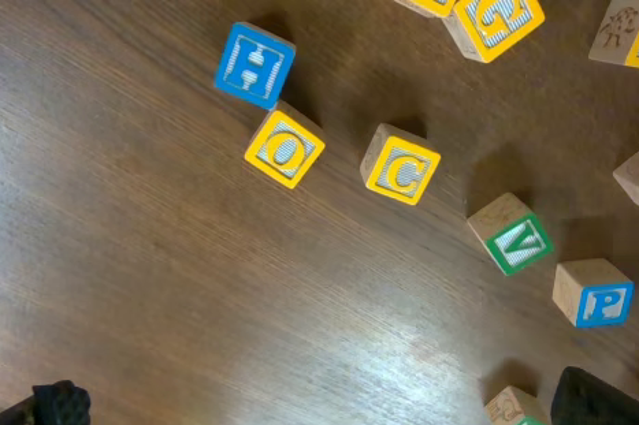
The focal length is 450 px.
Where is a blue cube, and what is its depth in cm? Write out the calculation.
Position in the image: (259, 53)
Opposite edges: (240, 97), (268, 33)
Apparent span = sqrt((268 - 240)**2 + (97 - 33)**2) = 70 px
Real span ~ 3.1 cm
Depth = focal length * real span / apparent span = 450 * 3.1 / 70 = 19.9 cm
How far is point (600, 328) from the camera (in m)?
0.311
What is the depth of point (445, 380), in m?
0.336
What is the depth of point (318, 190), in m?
0.264
